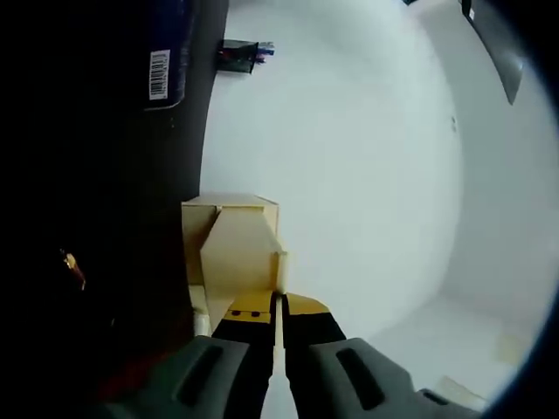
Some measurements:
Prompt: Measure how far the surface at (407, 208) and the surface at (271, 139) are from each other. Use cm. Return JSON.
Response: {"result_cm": 58.9}

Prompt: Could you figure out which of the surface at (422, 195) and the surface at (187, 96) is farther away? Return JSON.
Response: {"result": "surface at (422, 195)"}

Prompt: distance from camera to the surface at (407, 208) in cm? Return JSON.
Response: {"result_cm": 62.6}

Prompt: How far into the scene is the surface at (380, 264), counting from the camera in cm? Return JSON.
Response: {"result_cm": 61.1}

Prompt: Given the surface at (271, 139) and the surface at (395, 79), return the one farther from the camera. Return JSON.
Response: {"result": "surface at (395, 79)"}

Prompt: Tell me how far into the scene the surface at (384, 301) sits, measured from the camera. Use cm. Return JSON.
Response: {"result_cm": 65.6}

